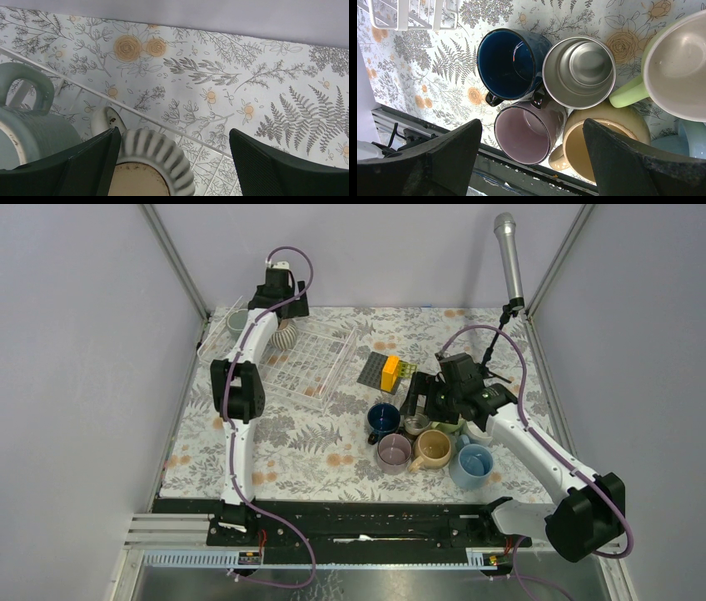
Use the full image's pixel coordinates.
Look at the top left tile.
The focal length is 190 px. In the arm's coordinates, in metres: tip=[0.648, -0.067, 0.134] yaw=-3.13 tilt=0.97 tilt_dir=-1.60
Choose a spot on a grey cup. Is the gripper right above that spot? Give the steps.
Grey cup: at (21, 126)
Where the gripper would land: (170, 127)
Offset right in the image ≈ -0.110 m
Offset up in the image ≈ 0.003 m
Image right, in the arm's axes = (cos(yaw), sin(yaw)) = (cos(-3.13), sin(-3.13)) = (-1.000, -0.012)
Image up, in the arm's axes = (-sin(yaw), cos(yaw)) = (0.012, -1.000)
Move = offset right × image right + offset up × image up = -0.110 × (-1.000, -0.012) + 0.003 × (0.012, -1.000) = (0.110, -0.002) m
Goal = tip + move = (0.648, -0.067) + (0.110, -0.002) = (0.758, -0.069) m
Length of the move = √(0.110² + (-0.002)²) = 0.110 m
Lined up (within 0.02 m)? 0.110 ≥ 0.02, so no
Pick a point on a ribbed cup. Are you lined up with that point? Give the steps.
Ribbed cup: at (165, 152)
Where the gripper would land: (170, 127)
Offset right in the image ≈ -0.006 m
Offset up in the image ≈ -0.018 m
Image right, in the arm's axes = (cos(yaw), sin(yaw)) = (cos(-3.13), sin(-3.13)) = (-1.000, -0.012)
Image up, in the arm's axes = (-sin(yaw), cos(yaw)) = (0.012, -1.000)
Move = offset right × image right + offset up × image up = -0.006 × (-1.000, -0.012) + (-0.018) × (0.012, -1.000) = (0.006, 0.018) m
Goal = tip + move = (0.648, -0.067) + (0.006, 0.018) = (0.654, -0.049) m
Length of the move = √(0.006² + 0.018²) = 0.019 m
Lined up (within 0.02 m)? 0.019 < 0.02, so yes
